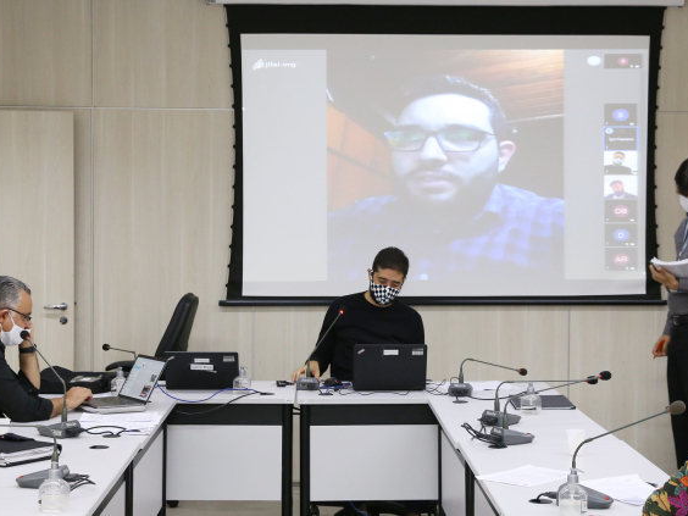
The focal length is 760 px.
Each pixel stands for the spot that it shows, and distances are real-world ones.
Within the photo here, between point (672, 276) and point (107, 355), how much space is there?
326 cm

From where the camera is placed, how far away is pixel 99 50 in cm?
462

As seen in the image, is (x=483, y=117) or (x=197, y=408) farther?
(x=483, y=117)

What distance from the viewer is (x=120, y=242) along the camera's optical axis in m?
4.66

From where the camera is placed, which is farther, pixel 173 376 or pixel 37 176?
pixel 37 176

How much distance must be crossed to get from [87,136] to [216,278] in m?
1.16

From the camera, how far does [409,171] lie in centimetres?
462

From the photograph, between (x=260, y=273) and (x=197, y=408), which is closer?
(x=197, y=408)

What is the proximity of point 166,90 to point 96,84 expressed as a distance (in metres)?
0.41

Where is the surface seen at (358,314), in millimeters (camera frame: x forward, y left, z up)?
(3740, -69, -275)

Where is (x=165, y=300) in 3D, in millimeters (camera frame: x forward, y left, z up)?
(4678, 1088, -260)

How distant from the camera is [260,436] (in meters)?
3.25

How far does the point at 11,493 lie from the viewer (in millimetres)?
1941

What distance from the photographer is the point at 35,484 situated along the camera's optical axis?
6.51ft

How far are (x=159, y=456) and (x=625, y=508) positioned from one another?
1.91 metres

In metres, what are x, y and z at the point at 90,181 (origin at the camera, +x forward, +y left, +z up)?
(4.65, 1.53, 0.46)

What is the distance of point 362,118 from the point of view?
463 centimetres

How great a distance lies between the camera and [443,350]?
4646mm

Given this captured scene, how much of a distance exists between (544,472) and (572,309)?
8.81 ft

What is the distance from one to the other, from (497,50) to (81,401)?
315 centimetres

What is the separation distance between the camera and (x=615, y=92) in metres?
4.60
